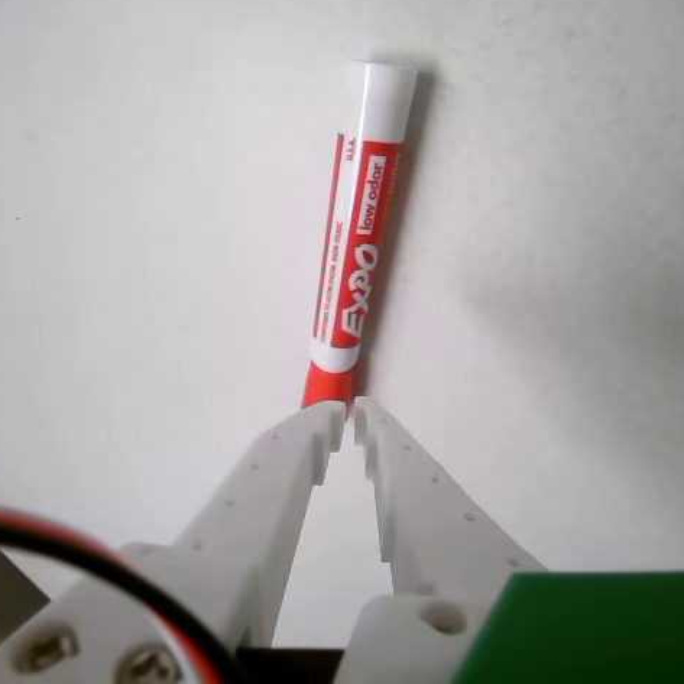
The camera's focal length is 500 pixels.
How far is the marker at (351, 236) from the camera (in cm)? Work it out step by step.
Real span ≈ 1.5 cm
Edge pixels: (326, 231), (380, 242)
Apparent span = √((380 − 326)² + (242 − 231)²) = 55 px
Depth = focal length × real span / apparent span = 500 × 1.5 / 55 = 13.6 cm
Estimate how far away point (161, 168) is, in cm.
16.3
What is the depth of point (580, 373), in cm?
14.6
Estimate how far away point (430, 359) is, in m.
0.160
